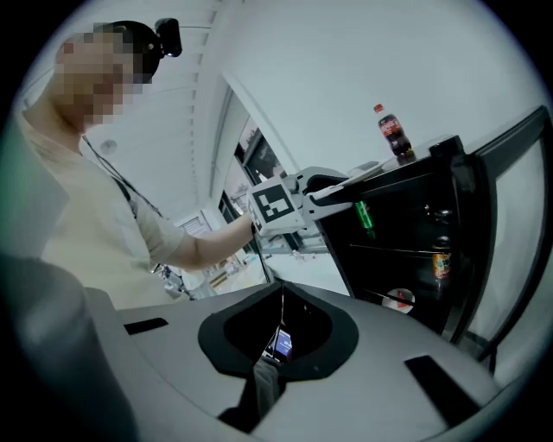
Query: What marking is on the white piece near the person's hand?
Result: It has a black and white square marker made of blocky shapes.
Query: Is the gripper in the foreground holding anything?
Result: No, it doesn't appear to be holding anything.
Query: Depth check: which is nearer the camera, the spot at (282, 195) or the spot at (187, 186)?
Result: The spot at (282, 195).
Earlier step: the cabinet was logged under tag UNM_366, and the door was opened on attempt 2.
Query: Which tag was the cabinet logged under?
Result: UNM_366
Query: depth from camera for the spot at (241, 129)
Result: Around 1.27m.
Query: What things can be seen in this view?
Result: A person in a cap, a dark open cabinet with drinks inside, a bottle of dark soda on top, and a gripper with a square marker are in view.
Query: farther from camera: the spot at (275, 262) or the point seen at (365, 217)?
Result: The spot at (275, 262).
